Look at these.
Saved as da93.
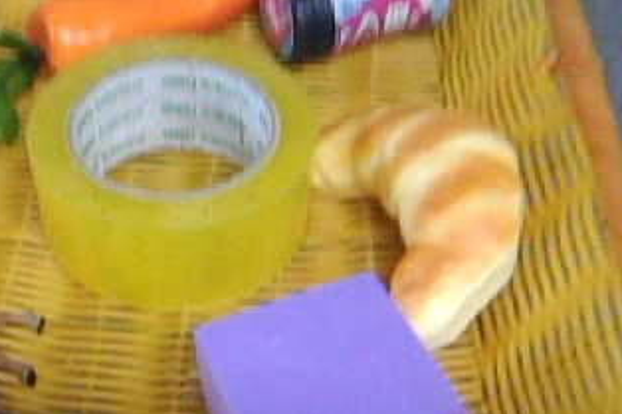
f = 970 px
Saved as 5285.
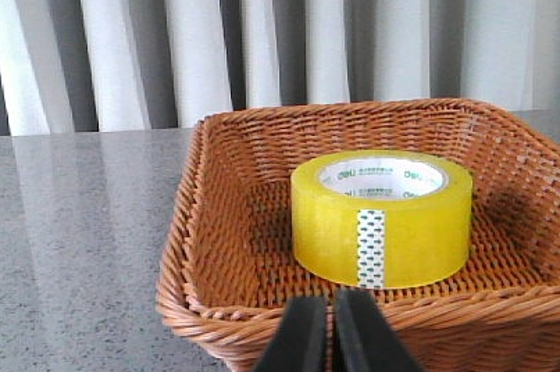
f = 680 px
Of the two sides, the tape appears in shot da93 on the left.
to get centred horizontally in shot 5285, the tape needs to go left.
